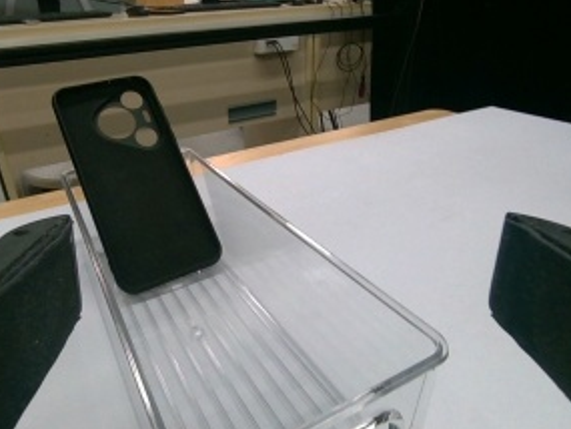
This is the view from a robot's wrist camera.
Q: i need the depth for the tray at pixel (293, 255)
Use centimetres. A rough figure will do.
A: 23 centimetres
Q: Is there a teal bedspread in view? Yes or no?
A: no
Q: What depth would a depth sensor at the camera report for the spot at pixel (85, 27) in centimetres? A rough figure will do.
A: 123 centimetres
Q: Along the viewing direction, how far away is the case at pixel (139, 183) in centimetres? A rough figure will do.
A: 31 centimetres
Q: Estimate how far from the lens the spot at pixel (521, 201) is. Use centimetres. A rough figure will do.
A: 43 centimetres
